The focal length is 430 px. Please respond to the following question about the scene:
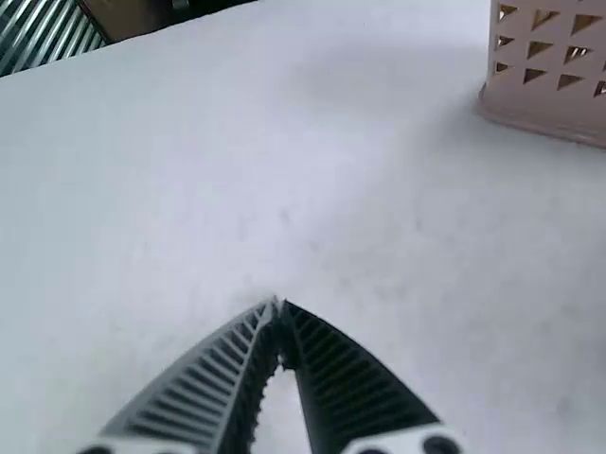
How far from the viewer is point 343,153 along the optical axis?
0.753 ft

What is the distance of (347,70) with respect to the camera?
0.263 metres

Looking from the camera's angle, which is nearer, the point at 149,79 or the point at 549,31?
the point at 549,31

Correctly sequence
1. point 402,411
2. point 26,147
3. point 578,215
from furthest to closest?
point 26,147
point 578,215
point 402,411

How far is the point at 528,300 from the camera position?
0.542 feet

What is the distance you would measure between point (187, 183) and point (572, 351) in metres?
0.198

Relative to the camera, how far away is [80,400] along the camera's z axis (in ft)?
0.631

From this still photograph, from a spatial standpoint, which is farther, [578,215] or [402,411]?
[578,215]

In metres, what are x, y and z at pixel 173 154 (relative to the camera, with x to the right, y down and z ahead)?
(-0.074, -0.041, 0.264)

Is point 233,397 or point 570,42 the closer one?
point 233,397

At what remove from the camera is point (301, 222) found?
0.696ft

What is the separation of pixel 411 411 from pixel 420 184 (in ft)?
0.442

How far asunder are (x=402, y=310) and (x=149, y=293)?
121 mm

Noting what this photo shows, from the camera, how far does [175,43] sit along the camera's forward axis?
1.104 ft

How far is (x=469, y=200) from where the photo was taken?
194mm

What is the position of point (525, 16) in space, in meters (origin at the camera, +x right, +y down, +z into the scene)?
(0.096, -0.085, 0.179)

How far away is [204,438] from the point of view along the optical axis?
0.083 meters

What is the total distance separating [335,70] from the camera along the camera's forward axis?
0.871 ft

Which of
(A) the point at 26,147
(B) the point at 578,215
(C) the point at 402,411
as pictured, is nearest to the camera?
(C) the point at 402,411

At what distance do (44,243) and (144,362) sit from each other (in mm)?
108

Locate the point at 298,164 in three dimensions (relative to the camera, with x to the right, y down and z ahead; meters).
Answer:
(0.003, -0.032, 0.234)

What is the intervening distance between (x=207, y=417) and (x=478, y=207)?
0.151 metres

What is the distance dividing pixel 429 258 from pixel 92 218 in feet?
0.616
